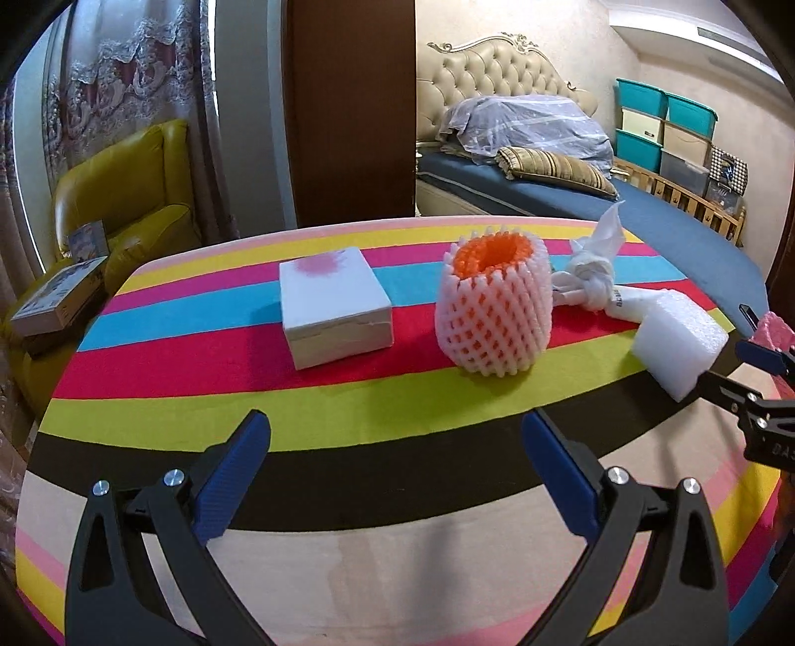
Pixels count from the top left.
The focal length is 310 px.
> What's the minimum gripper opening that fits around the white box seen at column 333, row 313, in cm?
Roughly 7 cm.
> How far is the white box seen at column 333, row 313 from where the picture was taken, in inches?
7 in, roughly.
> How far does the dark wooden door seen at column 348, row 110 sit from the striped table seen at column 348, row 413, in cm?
58 cm
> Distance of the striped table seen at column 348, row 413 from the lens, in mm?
168 mm or so.
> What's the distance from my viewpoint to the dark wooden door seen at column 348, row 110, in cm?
That's 49 cm.
